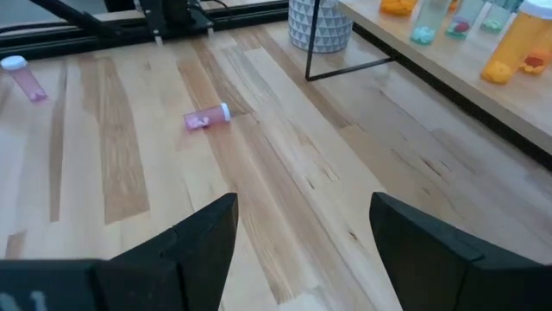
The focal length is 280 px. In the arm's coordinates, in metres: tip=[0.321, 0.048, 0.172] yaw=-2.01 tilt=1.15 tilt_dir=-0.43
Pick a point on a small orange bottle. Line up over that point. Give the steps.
Small orange bottle: at (531, 25)
Going straight down, the gripper lands: below the picture
Offset right in the picture ≈ 0.174 m
Offset up in the picture ≈ 0.148 m
Picture right, in the arm's axes = (cos(yaw), sin(yaw)) = (cos(-2.01), sin(-2.01)) = (-0.425, -0.905)
Picture up, in the arm's axes = (-sin(yaw), cos(yaw)) = (0.905, -0.425)
Move = offset right * picture right + offset up * picture up = 0.174 * (-0.425, -0.905) + 0.148 * (0.905, -0.425) = (0.060, -0.220) m
New position = tip + move = (0.321, 0.048) + (0.060, -0.220) = (0.381, -0.172) m
Distance to move = sqrt(0.060^2 + (-0.220)^2) = 0.228 m
Lined up to begin with (within 0.02 m)? 0.228 >= 0.02, so no
